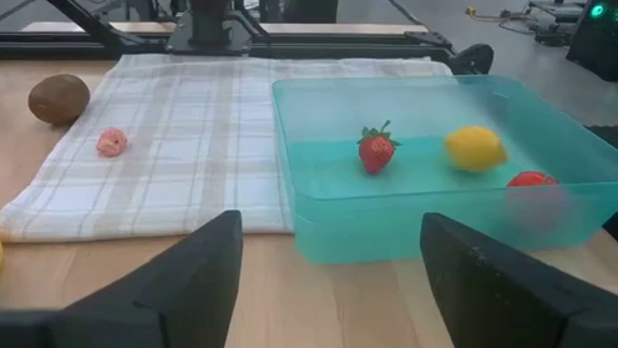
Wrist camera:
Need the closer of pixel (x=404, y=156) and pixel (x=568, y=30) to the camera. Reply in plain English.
Looking at pixel (x=404, y=156) and pixel (x=568, y=30), what sits nearer the lens is pixel (x=404, y=156).
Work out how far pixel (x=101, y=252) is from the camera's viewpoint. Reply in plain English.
The range from the camera to pixel (x=101, y=252) is 29.7 cm.
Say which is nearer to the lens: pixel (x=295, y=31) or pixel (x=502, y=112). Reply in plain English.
Between pixel (x=295, y=31) and pixel (x=502, y=112), the lens is nearest to pixel (x=502, y=112).
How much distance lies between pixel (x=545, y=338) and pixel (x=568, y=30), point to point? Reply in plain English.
distance from pixel (x=545, y=338) to pixel (x=568, y=30) is roughly 419.7 cm
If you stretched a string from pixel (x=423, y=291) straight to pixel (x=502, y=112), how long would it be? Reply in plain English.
The real-world distance between pixel (x=423, y=291) and pixel (x=502, y=112) is approximately 25.0 cm.
